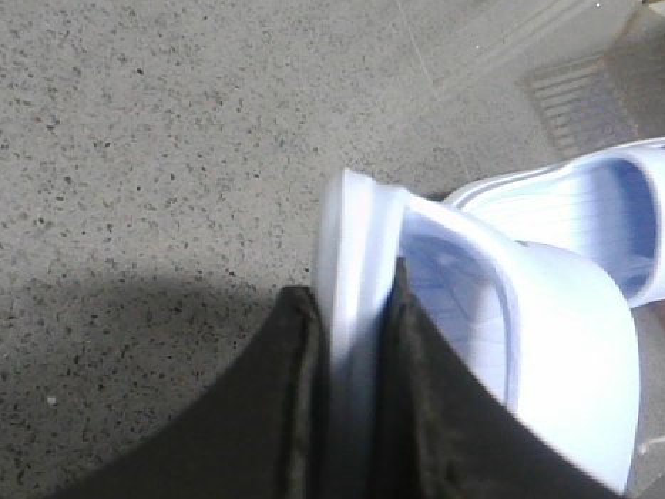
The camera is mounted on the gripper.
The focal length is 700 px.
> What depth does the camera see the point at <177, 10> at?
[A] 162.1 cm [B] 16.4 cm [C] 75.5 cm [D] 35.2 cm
[D]
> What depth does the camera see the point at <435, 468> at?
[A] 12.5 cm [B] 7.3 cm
[B]
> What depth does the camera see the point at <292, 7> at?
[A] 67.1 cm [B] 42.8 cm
[B]
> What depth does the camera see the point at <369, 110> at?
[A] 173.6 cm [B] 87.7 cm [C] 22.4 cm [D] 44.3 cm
[D]
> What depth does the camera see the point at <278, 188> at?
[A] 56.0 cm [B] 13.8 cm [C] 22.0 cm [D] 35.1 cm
[D]
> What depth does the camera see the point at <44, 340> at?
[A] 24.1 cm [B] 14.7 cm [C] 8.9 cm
[A]
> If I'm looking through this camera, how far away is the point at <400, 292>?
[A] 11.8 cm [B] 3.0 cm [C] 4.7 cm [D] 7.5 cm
[A]
